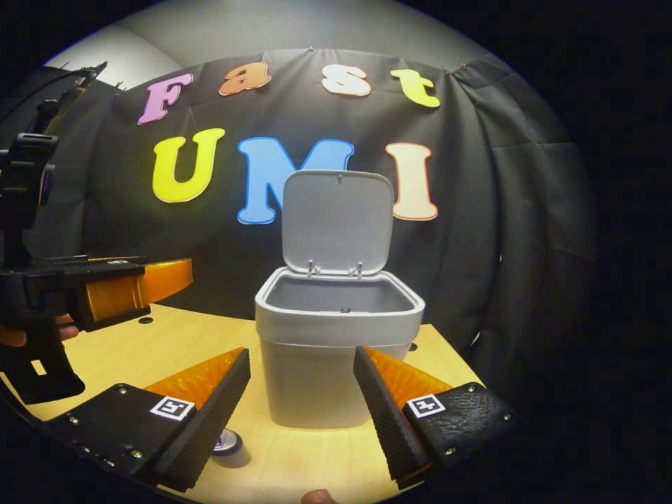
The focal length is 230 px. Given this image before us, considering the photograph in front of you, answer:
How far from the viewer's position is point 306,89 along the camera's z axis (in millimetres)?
570

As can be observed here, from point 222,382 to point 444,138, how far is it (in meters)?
0.885

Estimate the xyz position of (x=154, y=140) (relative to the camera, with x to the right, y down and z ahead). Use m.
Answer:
(-0.667, -0.504, 0.535)

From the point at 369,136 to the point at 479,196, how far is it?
1.471ft

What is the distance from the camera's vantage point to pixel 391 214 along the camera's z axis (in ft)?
1.289

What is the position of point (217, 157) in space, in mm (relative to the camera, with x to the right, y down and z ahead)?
(-363, -349, 579)

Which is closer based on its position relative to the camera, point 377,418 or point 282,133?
point 377,418

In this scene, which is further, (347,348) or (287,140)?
(287,140)

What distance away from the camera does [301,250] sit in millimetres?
391

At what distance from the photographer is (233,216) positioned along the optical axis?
610mm

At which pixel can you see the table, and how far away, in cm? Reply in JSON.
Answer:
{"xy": [141, 350], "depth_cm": 34.3}

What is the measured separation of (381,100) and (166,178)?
808mm

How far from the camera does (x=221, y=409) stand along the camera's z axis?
71mm

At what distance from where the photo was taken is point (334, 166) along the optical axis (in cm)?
61.4

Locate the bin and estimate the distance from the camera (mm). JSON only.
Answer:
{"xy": [319, 381], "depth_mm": 237}

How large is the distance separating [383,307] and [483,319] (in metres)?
0.661

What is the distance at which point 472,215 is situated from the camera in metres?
0.674

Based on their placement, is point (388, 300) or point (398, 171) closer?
point (388, 300)

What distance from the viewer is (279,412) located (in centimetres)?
25.6

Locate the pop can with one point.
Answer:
(226, 442)
